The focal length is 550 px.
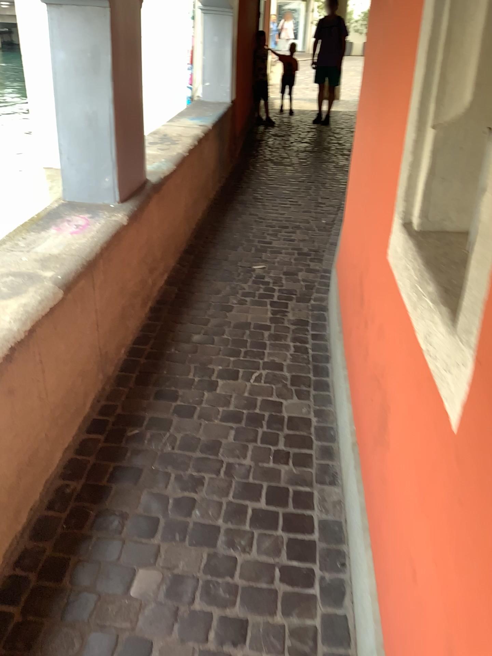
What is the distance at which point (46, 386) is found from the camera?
177 centimetres

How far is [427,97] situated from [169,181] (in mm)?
2115

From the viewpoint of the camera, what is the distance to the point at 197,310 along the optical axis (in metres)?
2.99

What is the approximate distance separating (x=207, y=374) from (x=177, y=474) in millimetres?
614

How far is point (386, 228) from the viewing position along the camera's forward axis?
1.75m

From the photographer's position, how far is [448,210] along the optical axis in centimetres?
137

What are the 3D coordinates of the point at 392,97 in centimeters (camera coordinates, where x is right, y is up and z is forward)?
(46, 70, 172)

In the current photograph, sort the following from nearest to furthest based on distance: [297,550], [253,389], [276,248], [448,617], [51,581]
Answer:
[448,617]
[51,581]
[297,550]
[253,389]
[276,248]

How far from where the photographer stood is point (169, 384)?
2393mm

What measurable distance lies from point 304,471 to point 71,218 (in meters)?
1.47

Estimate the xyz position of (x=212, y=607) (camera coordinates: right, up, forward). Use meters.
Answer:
(-0.09, -0.79, 1.51)

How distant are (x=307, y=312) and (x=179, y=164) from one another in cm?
132

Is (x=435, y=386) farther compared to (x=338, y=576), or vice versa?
(x=338, y=576)

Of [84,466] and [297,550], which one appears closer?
[297,550]

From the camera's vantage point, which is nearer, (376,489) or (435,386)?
(435,386)

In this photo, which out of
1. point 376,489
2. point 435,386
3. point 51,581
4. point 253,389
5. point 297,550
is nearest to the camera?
point 435,386

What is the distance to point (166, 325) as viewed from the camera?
283 centimetres

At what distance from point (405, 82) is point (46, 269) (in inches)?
52.2

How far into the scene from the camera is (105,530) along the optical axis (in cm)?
172

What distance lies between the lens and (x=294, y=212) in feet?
15.1

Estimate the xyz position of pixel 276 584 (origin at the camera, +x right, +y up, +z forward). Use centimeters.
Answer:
(9, -76, 158)

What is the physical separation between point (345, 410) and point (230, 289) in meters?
1.39

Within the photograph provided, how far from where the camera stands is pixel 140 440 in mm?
2076
